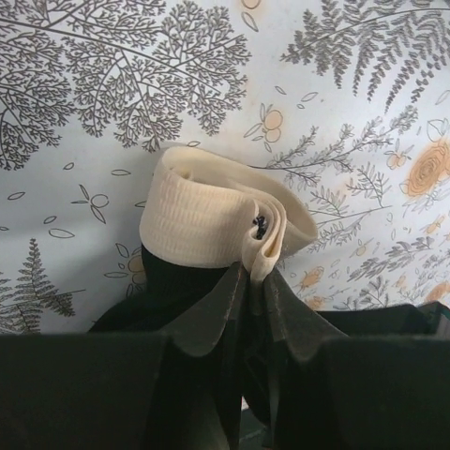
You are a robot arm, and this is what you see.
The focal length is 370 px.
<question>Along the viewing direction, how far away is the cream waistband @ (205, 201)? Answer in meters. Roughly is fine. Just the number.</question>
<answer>0.14</answer>
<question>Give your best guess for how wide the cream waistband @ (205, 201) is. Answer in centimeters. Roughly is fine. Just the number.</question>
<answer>5</answer>
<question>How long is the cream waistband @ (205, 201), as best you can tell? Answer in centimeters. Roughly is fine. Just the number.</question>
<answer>7</answer>
